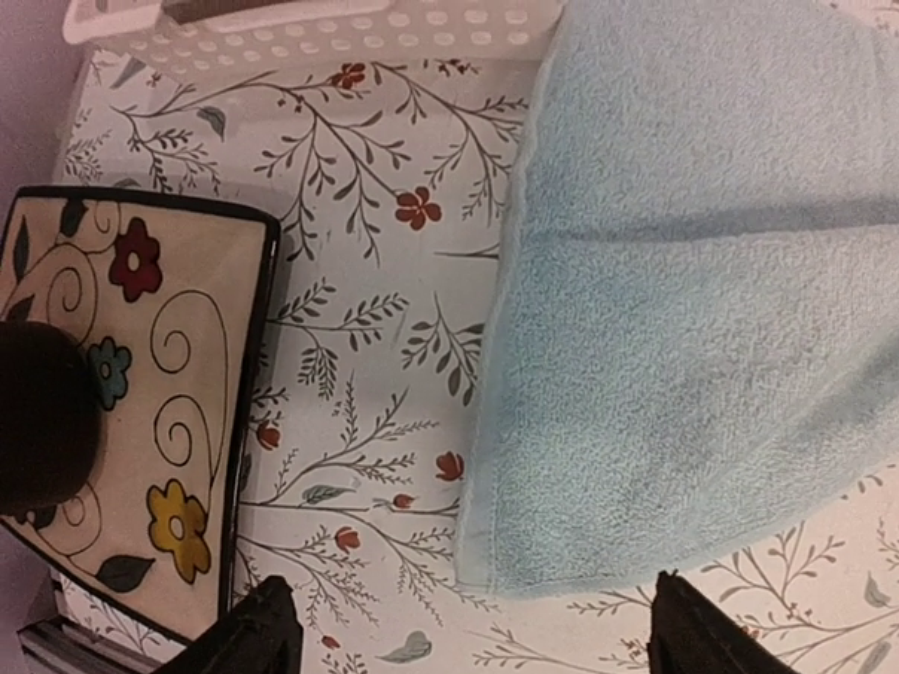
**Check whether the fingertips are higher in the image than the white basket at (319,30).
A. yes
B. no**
B.

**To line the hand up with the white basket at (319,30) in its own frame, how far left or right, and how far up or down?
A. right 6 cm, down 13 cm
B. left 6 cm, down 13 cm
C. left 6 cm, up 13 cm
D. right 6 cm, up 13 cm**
C.

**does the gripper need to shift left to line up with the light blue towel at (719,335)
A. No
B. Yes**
A.

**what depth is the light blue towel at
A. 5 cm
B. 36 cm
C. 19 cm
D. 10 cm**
C.

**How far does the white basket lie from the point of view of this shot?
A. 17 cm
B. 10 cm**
A.

